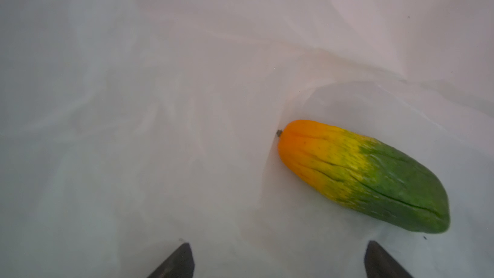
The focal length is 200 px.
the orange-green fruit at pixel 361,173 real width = 0.048 meters
